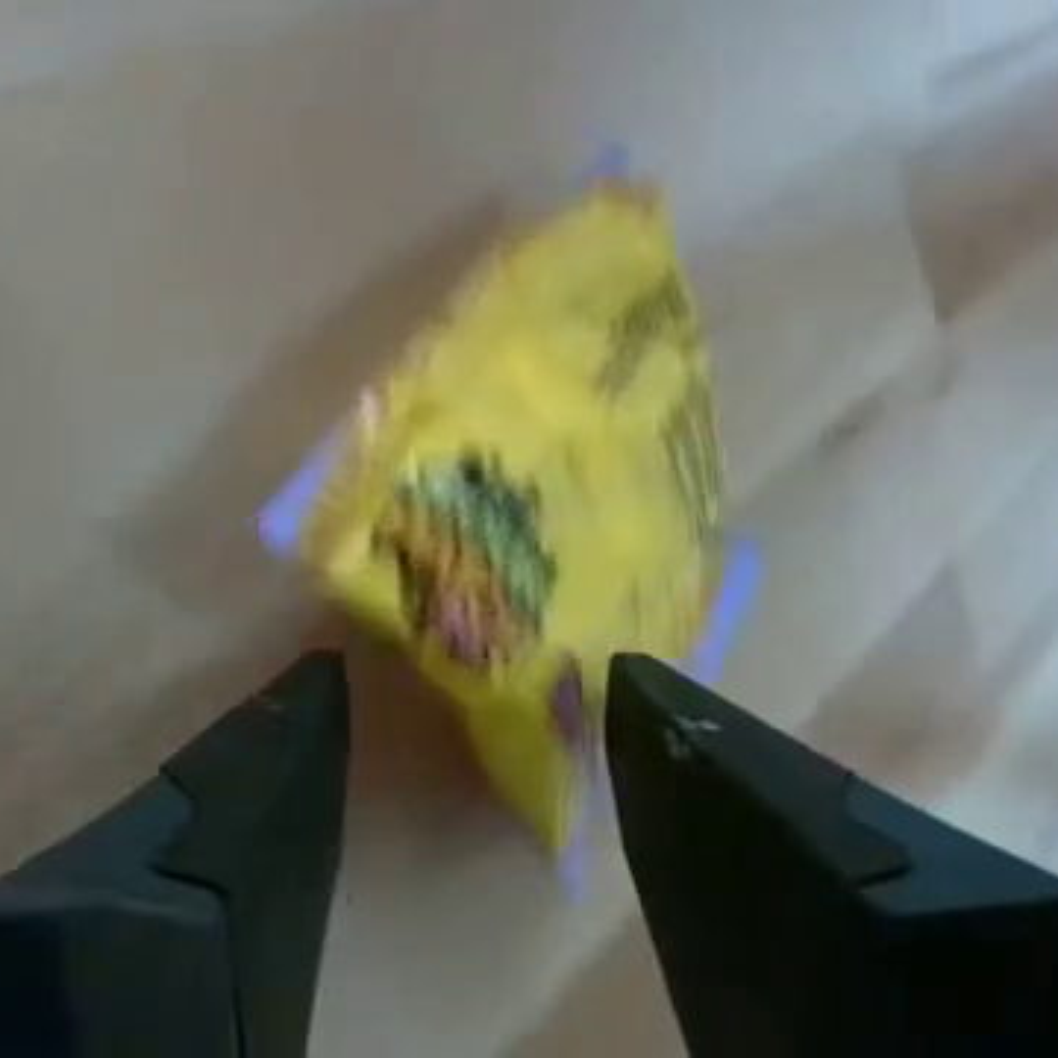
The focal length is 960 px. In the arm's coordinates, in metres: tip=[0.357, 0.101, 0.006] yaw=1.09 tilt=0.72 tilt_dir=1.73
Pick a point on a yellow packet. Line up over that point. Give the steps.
Yellow packet: at (542, 486)
Where the gripper would land: (488, 703)
Error right in the image ≈ 0.004 m
Error up in the image ≈ 0.026 m
Image right, in the arm's axes = (cos(yaw), sin(yaw)) = (cos(1.09), sin(1.09)) = (0.462, 0.887)
Image up, in the arm's axes = (-sin(yaw), cos(yaw)) = (-0.887, 0.462)
Move = error right × image right + error up × image up = 0.004 × (0.462, 0.887) + 0.026 × (-0.887, 0.462) = (-0.021, 0.016) m
New position = tip + move = (0.357, 0.101) + (-0.021, 0.016) = (0.336, 0.117) m
Length of the move = √((-0.021)² + 0.016²) = 0.026 m
Lined up before moving (within 0.02 m)? 0.026 ≥ 0.02, so no
